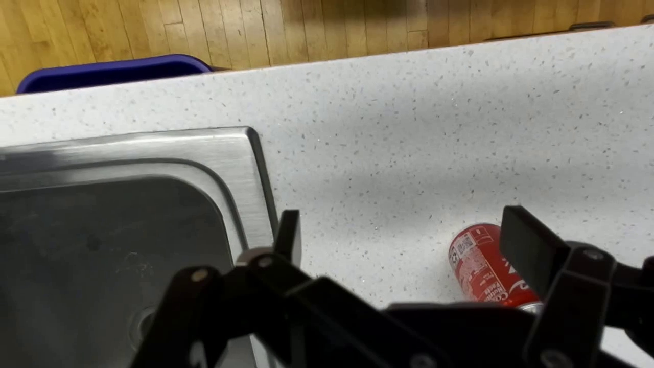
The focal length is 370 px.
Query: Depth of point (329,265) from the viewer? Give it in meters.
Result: ~0.340 m.
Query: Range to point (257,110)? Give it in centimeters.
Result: ~29.4 cm.
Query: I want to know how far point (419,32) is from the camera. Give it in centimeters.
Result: ~106.9 cm.
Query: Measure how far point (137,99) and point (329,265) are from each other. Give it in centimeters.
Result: ~21.2 cm.
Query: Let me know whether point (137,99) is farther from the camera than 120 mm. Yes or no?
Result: Yes.
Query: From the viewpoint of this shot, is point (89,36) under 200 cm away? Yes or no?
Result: Yes.
